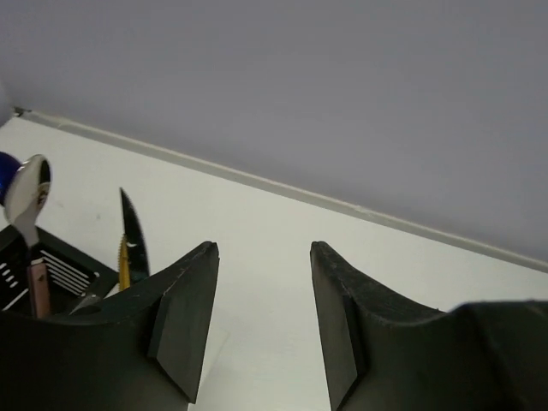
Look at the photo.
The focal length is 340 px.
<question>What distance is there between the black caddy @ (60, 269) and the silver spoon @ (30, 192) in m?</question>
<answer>0.082</answer>
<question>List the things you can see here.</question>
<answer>A black slotted container, a few upright utensils, a white surface, a grey wall and two dark gripper fingers.</answer>
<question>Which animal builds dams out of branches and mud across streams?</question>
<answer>Beavers build dams like that.</answer>
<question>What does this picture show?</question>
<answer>It shows a dark gripper over a white surface, with a slotted black container of utensils off to the left.</answer>
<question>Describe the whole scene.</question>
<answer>Two dark gripper fingers reach in from the bottom of the view over a mostly empty white surface. On the left, a black container with slots holds a few upright utensils, including one with a pale rounded head and one with a dark pointed blade. A plain grey wall rises behind the surface.</answer>
